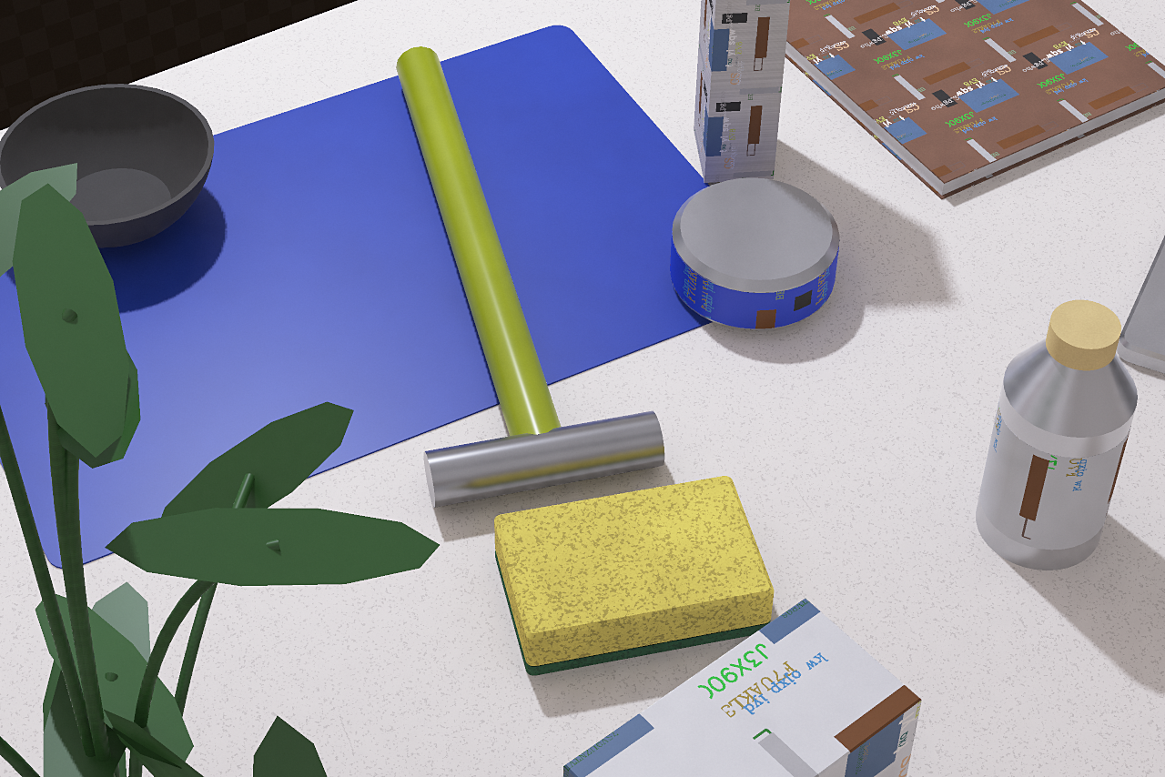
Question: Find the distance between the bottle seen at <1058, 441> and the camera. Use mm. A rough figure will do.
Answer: 967

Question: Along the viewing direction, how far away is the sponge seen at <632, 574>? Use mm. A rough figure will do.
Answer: 987

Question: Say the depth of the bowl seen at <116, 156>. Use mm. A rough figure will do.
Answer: 1209

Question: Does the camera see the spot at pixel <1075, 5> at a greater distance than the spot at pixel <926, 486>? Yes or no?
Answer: yes

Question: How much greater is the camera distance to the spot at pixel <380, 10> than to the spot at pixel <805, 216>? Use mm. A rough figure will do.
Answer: 176

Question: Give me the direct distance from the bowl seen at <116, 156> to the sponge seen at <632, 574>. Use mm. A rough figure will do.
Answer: 408

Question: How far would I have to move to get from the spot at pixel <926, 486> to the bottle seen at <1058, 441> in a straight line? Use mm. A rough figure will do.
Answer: 107

